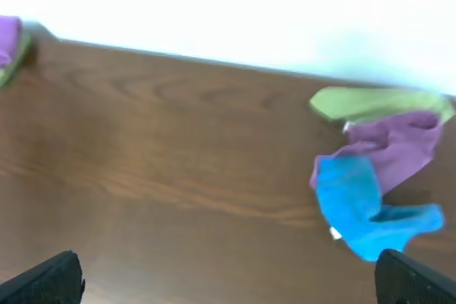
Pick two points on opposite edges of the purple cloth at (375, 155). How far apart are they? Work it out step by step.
Real size ≈ 13.6 cm
Endpoints: (367, 123), (386, 192)
Size in pixels = √((386 - 367)² + (192 - 123)²) = 72 px
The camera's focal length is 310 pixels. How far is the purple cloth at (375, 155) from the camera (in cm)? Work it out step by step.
Depth = focal length × real size / size in pixels = 310 × 13.6 / 72 = 58.6 cm
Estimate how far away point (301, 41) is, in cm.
62.5
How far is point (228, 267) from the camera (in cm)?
52.4
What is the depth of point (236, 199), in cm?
57.2
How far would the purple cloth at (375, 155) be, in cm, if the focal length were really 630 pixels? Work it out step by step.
Depth = focal length × real size / size in pixels = 630 × 13.6 / 72 = 119.0 cm
